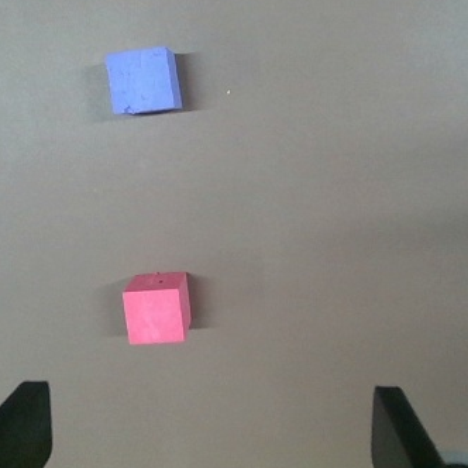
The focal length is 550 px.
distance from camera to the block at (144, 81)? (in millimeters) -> The camera is 532 millimeters from the block at (144, 81).
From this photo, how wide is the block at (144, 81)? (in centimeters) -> Roughly 6.6 centimeters.
